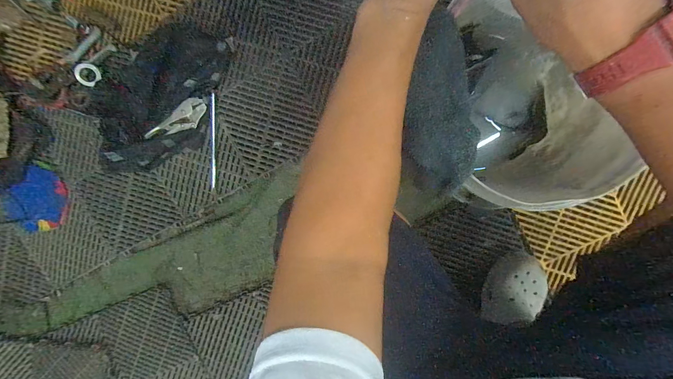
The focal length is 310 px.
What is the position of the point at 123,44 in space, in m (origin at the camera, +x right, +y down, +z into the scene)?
(-0.464, -0.317, 0.673)

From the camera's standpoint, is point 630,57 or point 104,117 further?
point 104,117

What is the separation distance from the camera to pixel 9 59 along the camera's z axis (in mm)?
684

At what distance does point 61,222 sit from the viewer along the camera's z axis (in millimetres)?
727

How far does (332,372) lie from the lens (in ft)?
0.59

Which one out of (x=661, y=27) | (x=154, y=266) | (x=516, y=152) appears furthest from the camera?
(x=154, y=266)

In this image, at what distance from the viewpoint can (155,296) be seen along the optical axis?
2.447ft

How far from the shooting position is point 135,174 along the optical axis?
27.77 inches

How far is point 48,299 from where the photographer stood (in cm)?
77.8

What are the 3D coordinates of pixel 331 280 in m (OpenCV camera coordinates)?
(-0.004, 0.066, 0.224)

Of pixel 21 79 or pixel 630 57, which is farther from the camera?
pixel 21 79

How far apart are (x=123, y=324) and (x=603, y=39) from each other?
98.1cm

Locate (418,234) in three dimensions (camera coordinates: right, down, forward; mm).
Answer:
(184, 100, 688)

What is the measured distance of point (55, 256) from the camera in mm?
731

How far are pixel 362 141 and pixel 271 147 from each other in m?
0.46

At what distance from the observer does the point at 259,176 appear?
2.273 feet

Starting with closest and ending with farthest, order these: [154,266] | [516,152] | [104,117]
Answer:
[516,152] → [104,117] → [154,266]

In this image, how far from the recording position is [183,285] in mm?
754

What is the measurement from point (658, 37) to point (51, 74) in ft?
3.17

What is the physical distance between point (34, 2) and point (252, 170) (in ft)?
1.95

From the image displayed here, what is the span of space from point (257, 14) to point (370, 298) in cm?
65.2

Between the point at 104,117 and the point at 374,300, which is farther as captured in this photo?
the point at 104,117

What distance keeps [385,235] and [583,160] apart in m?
0.37
